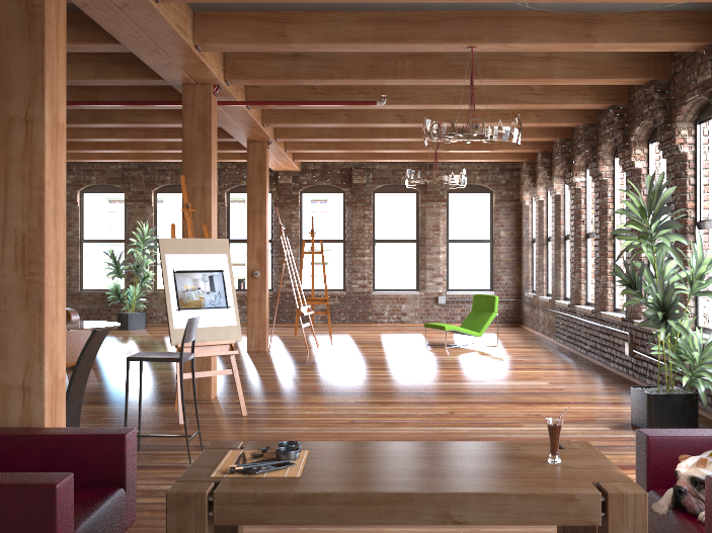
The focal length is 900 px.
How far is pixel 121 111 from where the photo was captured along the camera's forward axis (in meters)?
11.7

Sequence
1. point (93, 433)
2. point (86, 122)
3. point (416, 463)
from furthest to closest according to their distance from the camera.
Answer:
1. point (86, 122)
2. point (93, 433)
3. point (416, 463)

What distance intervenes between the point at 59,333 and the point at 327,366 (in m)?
7.03

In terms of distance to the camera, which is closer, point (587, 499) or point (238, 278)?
point (587, 499)

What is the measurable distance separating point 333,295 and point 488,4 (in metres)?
11.4

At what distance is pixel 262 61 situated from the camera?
8.70 meters

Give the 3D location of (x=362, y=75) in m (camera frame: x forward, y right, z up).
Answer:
(8.69, 0.06, 1.86)

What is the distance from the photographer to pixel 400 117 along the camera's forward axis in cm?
1161

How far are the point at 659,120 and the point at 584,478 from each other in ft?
19.9

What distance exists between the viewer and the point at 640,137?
32.5ft

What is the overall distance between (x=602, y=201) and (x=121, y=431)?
8.65 metres

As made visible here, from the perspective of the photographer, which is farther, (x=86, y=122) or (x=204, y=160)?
(x=86, y=122)

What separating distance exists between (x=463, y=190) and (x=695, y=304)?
9.77 meters

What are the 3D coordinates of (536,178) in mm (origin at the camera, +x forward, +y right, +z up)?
(15930, 3217, 1573)

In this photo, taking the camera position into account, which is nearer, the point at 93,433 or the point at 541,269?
the point at 93,433

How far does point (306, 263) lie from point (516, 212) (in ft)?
14.2

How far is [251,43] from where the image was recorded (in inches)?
285

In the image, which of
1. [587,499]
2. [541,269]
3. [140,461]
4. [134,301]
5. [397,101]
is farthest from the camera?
[134,301]

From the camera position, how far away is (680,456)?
3695 millimetres

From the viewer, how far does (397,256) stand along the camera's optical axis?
18.1m

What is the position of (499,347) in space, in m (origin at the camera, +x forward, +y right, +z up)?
(13.75, 2.21, -1.24)

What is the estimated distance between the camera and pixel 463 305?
17.9m

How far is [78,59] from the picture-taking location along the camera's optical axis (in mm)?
8740
